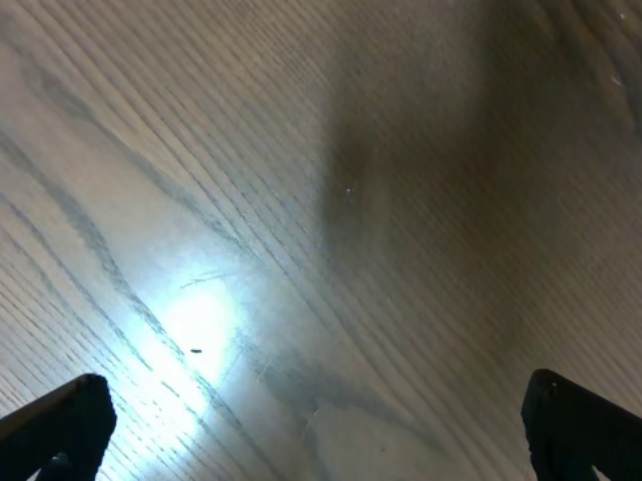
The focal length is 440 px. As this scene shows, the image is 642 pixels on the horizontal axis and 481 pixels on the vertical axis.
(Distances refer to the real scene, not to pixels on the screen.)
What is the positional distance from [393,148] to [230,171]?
0.277ft

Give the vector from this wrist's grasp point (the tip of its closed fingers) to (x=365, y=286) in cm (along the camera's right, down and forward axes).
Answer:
(2.8, -1.0, 13.6)

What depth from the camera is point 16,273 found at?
0.231m

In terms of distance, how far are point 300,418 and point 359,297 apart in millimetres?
77

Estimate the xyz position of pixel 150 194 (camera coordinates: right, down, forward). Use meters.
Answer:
(-0.090, -0.024, 0.225)

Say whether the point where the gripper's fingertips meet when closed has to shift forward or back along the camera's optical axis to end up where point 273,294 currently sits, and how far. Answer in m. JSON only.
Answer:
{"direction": "forward", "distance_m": 0.137}

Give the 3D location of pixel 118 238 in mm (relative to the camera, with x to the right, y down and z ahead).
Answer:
(-109, -1, 229)

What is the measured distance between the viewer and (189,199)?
22.6 centimetres

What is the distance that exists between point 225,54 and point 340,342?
6.35 inches

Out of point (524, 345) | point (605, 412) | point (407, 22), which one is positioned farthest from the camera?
point (524, 345)

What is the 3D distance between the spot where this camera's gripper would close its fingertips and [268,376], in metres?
0.150

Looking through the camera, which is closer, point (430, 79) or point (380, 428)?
point (430, 79)

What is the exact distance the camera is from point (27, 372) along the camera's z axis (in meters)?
0.239

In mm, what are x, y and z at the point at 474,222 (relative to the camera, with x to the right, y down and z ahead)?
(79, -9, 227)

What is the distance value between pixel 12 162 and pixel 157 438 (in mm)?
172

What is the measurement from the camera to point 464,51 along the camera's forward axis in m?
0.216

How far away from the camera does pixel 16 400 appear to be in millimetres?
241

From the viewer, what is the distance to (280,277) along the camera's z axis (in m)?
0.231

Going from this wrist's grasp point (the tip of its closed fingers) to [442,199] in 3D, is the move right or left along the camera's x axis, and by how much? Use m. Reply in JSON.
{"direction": "right", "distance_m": 0.066}

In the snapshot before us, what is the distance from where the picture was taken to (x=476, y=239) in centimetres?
22.8

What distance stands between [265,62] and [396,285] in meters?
0.133

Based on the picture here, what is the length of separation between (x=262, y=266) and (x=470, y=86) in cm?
13.9

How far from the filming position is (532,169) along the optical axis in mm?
223

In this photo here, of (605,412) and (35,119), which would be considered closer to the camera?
(605,412)

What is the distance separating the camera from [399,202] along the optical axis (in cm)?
22.6

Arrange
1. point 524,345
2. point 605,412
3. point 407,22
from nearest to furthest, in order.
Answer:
point 605,412
point 407,22
point 524,345

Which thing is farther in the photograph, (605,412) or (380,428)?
(380,428)
